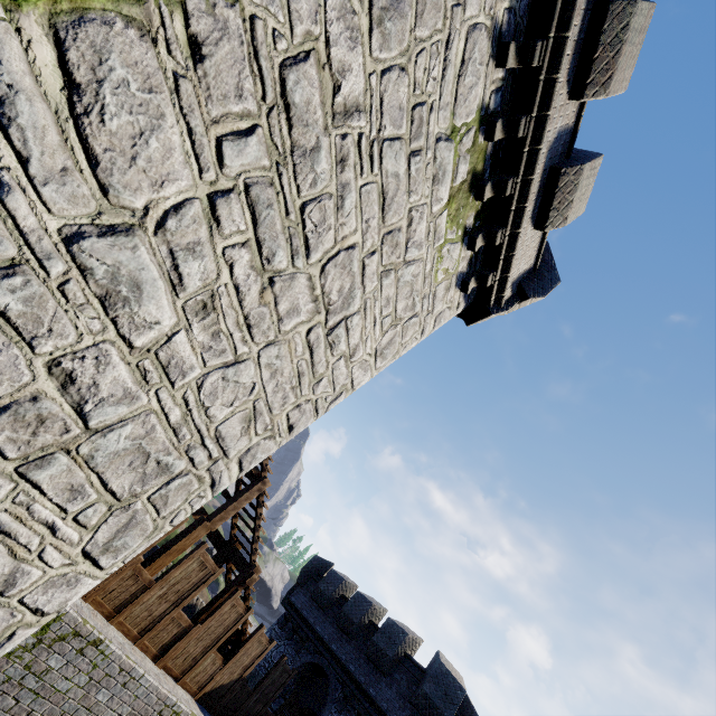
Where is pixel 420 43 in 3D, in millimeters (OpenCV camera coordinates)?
(768, -3897, 4430)

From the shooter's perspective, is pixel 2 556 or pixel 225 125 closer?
pixel 225 125

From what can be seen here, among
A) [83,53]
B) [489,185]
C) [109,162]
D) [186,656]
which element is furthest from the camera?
[186,656]

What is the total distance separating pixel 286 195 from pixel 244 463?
382 centimetres

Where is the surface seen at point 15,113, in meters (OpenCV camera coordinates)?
(-2.24, -1.60, 2.34)

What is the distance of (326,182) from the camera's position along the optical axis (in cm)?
432

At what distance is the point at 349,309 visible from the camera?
5.65 m

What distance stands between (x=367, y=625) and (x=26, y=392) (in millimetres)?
19882

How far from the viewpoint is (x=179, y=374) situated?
4004 millimetres

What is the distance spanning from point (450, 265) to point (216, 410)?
17.4 ft

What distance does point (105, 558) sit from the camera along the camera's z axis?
435 cm

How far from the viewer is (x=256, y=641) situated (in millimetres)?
10547

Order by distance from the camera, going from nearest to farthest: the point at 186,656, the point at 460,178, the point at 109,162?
the point at 109,162 < the point at 460,178 < the point at 186,656

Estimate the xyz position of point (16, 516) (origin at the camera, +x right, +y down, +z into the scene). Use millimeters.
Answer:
(-3254, 1507, 3408)

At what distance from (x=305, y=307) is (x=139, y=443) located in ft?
8.46

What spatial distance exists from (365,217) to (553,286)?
736 cm

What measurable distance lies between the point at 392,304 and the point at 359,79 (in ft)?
10.9

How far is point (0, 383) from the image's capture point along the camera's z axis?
9.48 ft

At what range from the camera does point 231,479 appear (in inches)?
213

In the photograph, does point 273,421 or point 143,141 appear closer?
point 143,141

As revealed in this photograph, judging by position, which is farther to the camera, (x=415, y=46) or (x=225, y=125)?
(x=415, y=46)

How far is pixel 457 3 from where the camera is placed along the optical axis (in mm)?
4582

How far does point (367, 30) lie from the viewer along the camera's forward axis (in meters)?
3.86
